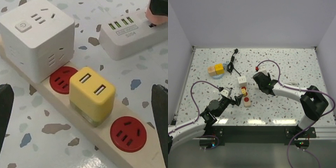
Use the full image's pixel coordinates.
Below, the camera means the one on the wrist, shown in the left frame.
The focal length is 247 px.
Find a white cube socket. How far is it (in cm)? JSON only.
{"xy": [37, 38], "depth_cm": 23.5}
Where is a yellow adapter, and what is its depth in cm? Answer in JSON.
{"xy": [93, 96], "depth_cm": 21.4}
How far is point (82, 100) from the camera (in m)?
0.23
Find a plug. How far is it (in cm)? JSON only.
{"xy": [157, 16], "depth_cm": 32.1}
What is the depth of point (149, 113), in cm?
29.3
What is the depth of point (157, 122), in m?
0.13
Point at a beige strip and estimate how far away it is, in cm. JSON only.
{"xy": [141, 161], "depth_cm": 22.9}
